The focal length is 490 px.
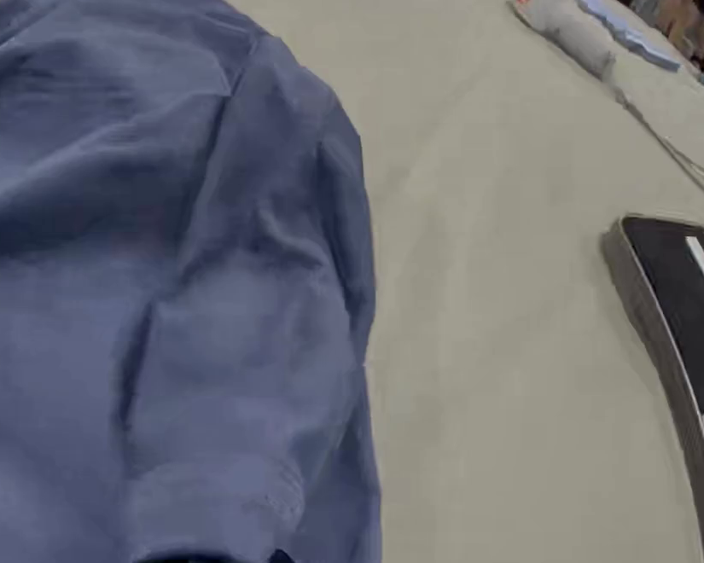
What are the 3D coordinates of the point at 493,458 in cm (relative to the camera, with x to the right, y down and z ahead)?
(4.3, 4.9, 13.2)

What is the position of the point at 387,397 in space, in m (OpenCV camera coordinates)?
(0.011, 0.033, 0.137)

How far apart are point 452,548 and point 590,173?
202 mm

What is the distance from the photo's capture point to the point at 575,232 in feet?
0.67

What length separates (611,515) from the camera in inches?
5.04

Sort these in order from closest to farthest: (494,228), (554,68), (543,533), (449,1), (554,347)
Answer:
1. (543,533)
2. (554,347)
3. (494,228)
4. (554,68)
5. (449,1)

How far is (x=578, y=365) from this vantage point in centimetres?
16.0

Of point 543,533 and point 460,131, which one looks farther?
point 460,131

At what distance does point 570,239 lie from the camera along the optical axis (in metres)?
0.20

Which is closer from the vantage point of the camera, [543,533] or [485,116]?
[543,533]

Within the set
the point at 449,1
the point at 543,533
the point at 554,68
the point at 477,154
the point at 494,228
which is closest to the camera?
the point at 543,533

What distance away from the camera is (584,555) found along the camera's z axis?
0.390ft

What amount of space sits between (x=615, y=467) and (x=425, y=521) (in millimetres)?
71

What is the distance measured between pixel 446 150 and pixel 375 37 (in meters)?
0.11

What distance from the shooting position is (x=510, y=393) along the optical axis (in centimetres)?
14.7

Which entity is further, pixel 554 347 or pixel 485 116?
pixel 485 116

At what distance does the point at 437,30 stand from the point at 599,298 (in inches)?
8.73

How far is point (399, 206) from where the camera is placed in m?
0.19

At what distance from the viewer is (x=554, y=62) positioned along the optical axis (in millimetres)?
328

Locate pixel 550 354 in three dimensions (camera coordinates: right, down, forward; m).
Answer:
(0.069, 0.023, 0.160)

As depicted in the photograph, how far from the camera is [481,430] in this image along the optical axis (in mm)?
137
